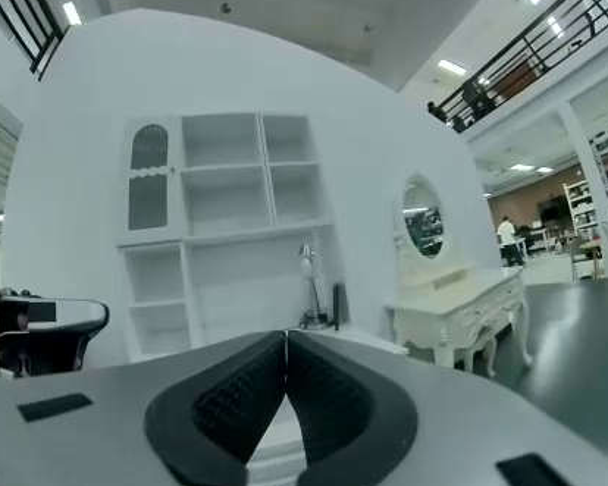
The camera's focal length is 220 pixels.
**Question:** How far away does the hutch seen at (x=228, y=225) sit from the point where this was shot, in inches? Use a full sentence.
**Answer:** In this image, the depth of the hutch seen at (x=228, y=225) is roughly 44.7 in.

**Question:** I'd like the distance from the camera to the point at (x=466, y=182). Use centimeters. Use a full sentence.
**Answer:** Relative to the camera, the point at (x=466, y=182) sits at a depth of 179.1 cm.

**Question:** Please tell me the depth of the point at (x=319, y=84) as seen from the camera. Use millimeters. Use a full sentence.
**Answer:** From where the picture was taken, the point at (x=319, y=84) is about 1427 mm away.

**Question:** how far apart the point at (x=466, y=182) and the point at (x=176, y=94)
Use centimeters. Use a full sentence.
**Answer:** distance from the point at (x=466, y=182) to the point at (x=176, y=94) is roughly 243.5 cm

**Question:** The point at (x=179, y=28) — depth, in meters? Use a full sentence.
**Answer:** Along the camera's viewing axis, the point at (x=179, y=28) is 1.132 m out.

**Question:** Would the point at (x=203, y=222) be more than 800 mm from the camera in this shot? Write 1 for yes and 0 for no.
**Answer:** 1

